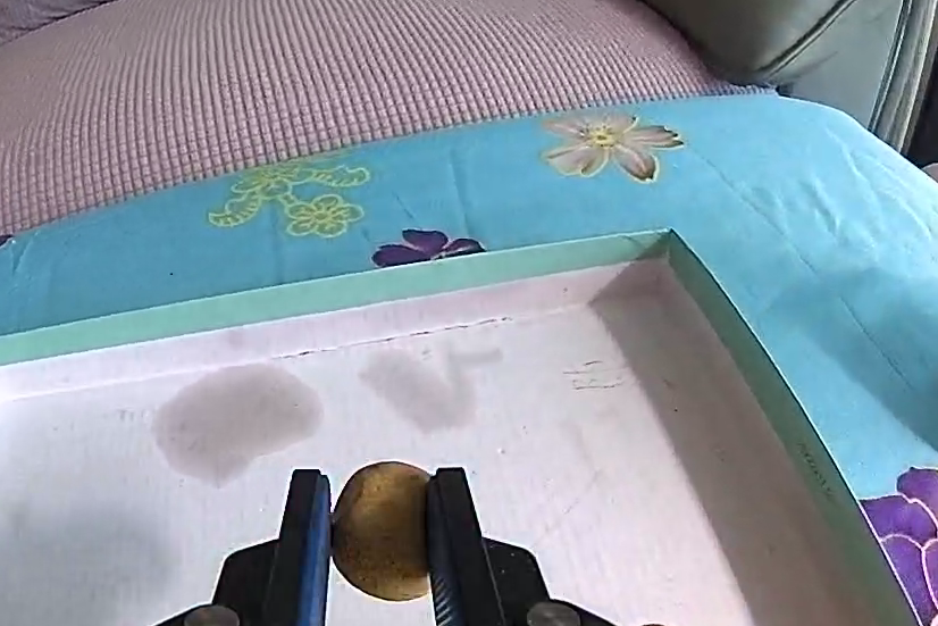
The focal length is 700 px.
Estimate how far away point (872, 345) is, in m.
0.232
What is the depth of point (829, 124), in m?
0.365
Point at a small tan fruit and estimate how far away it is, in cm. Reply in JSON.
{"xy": [382, 552], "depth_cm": 11.6}
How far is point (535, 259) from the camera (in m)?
0.254
